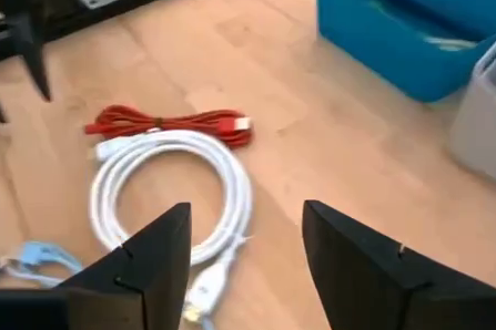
Question: How far are the pincers' tips from the white bin seen at (489, 146) (mm)? No need to be exact. Leave out the unit.
Answer: 262

